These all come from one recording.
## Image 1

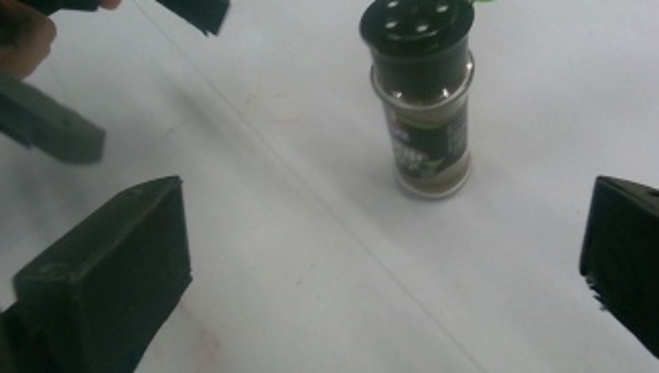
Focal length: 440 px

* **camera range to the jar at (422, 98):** 0.167 m
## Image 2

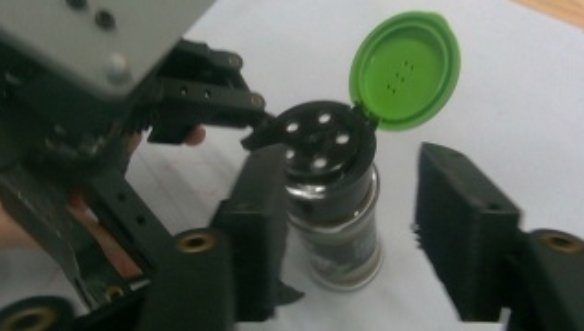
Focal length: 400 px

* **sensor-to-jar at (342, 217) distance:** 0.143 m
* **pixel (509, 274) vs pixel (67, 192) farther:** pixel (67, 192)
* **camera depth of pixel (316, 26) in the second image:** 0.333 m
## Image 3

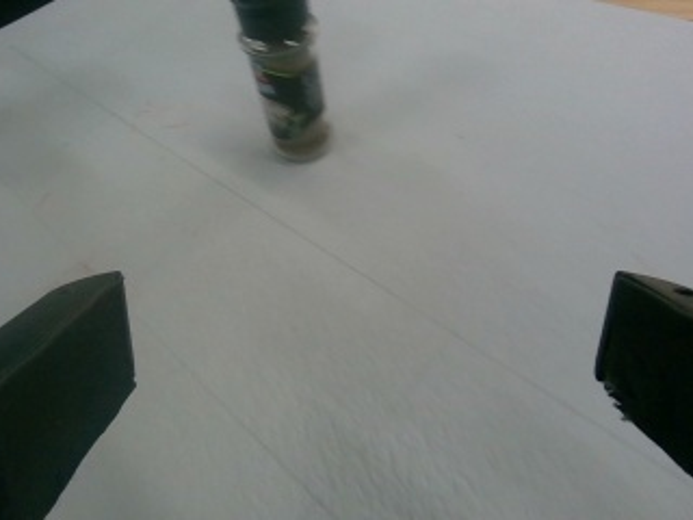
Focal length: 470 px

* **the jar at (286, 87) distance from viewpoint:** 0.250 m
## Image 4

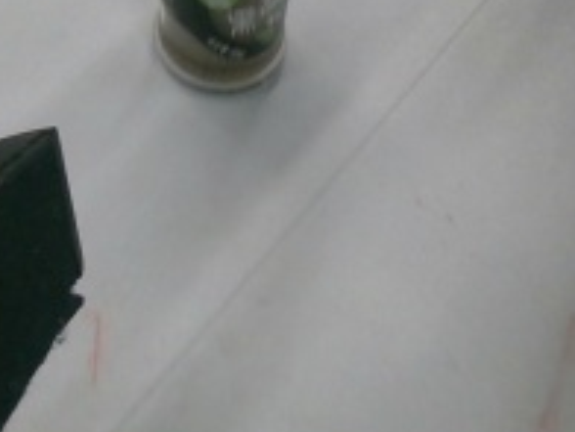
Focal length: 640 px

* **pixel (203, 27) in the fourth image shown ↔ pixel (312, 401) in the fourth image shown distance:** 0.105 m
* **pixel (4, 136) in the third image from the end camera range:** 0.122 m
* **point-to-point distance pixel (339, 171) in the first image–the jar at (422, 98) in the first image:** 0.097 m
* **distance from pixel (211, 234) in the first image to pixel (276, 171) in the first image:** 0.052 m
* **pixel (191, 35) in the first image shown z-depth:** 0.360 m
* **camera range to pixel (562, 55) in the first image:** 0.259 m
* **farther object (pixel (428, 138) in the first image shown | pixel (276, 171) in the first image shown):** pixel (276, 171) in the first image shown
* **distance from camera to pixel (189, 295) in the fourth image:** 0.179 m
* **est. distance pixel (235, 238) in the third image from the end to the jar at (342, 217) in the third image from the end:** 0.076 m
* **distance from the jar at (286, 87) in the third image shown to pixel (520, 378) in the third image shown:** 0.184 m
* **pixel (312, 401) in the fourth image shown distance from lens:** 0.172 m
